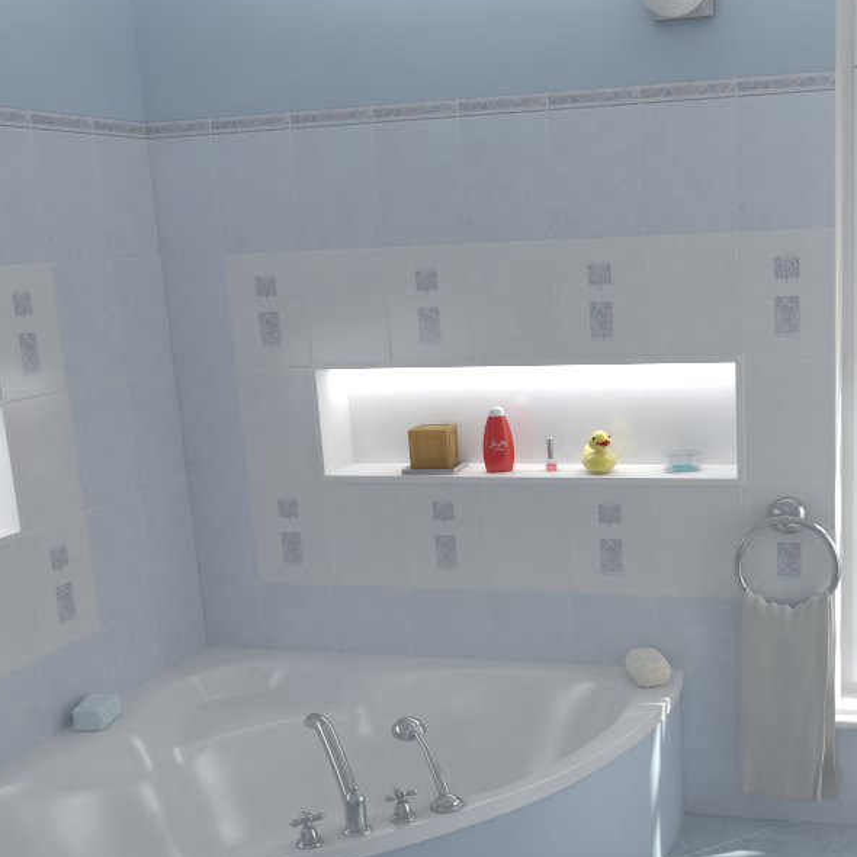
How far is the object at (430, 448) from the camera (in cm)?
385.0
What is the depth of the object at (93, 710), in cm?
348.8
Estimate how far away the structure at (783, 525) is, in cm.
351.9
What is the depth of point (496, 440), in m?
3.749
